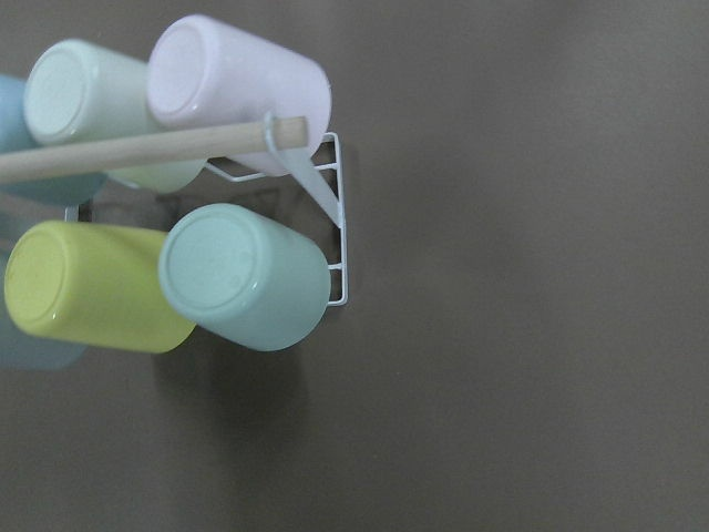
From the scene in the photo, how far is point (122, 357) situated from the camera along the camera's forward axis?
41.2 centimetres

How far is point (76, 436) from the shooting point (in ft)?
1.336

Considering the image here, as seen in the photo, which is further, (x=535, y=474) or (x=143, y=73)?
(x=535, y=474)

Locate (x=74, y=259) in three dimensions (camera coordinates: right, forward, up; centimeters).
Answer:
(-14.3, 26.3, 0.5)

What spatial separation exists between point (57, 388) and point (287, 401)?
0.193m

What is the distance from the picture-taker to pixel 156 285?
0.943 feet

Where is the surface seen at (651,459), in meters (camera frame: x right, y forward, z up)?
(0.199, 0.344, -0.128)

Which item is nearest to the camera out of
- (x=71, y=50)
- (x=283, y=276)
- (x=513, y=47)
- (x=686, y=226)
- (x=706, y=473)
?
(x=283, y=276)

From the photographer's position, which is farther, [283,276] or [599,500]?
[599,500]

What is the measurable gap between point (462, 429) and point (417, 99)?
0.831 ft

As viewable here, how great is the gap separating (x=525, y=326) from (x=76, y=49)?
33.4 cm

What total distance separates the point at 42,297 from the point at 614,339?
1.167 feet

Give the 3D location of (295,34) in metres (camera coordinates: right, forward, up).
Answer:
(-0.050, 0.431, 0.196)

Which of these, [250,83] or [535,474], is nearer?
[250,83]

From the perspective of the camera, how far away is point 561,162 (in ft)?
1.258

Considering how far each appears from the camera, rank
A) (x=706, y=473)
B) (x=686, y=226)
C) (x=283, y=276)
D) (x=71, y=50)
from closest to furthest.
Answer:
(x=283, y=276)
(x=71, y=50)
(x=706, y=473)
(x=686, y=226)

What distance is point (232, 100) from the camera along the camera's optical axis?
271 mm

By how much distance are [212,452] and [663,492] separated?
1.037ft

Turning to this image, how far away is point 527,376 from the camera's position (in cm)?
36.4

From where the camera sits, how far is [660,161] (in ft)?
1.222

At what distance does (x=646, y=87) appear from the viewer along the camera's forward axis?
382mm

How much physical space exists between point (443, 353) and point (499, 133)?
17.2cm

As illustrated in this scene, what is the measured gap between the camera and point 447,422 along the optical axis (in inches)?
14.47
